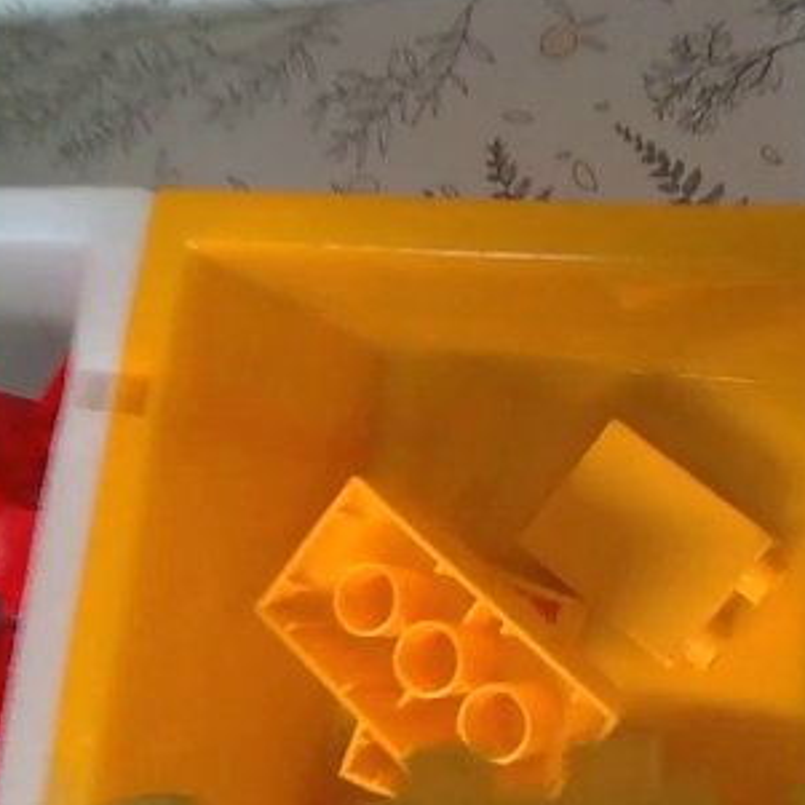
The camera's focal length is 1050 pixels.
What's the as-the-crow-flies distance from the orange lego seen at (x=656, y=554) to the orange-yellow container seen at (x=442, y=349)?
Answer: 2.5 in.
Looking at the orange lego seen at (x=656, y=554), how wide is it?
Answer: 1.6 in.
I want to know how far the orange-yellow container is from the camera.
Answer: 8.7 in.
